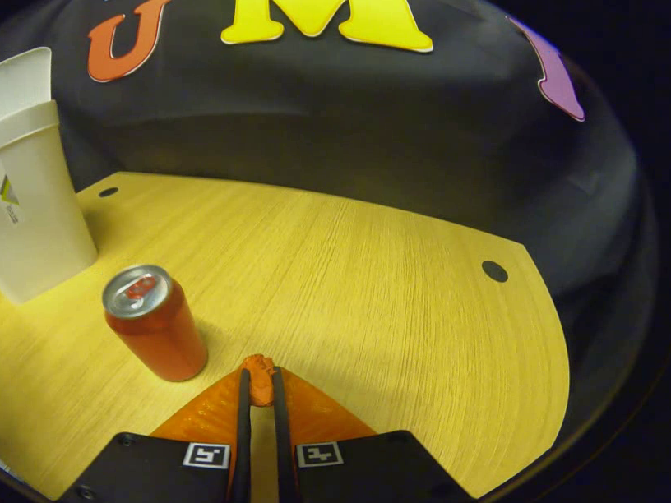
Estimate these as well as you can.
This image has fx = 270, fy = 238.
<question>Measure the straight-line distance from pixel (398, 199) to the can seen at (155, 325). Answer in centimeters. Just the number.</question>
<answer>46.9</answer>
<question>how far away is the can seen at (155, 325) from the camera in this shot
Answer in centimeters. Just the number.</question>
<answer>12.6</answer>
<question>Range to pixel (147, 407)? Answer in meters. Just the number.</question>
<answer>0.145</answer>
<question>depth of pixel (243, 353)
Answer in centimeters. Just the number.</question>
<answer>22.0</answer>
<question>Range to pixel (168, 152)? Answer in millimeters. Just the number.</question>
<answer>467</answer>
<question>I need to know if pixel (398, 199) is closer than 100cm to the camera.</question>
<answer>Yep</answer>
